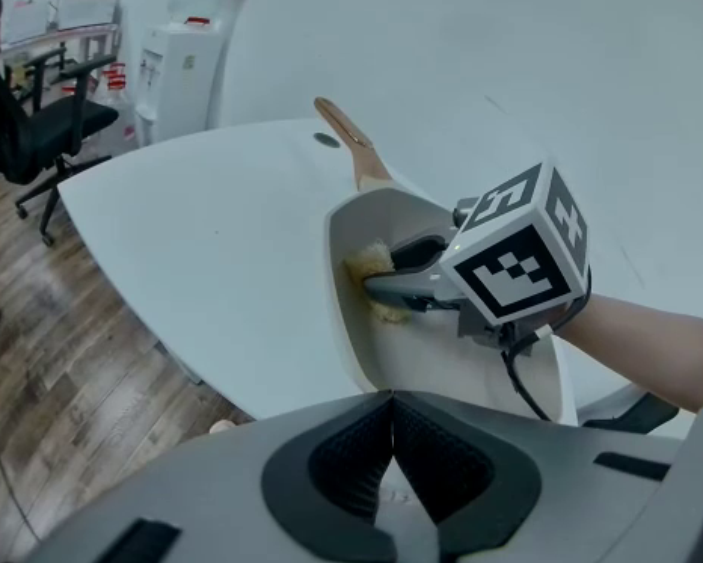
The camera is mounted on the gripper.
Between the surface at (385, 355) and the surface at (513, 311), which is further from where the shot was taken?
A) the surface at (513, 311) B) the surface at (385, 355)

B

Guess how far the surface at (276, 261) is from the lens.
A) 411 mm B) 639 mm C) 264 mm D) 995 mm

C

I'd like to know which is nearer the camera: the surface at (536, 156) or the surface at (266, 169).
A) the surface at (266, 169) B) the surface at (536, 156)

A

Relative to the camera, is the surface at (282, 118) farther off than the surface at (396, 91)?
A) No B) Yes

B

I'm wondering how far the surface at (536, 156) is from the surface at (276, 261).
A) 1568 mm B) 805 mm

B

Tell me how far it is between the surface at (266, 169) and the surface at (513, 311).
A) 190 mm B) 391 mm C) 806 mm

B

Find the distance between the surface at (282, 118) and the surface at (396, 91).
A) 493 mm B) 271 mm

A

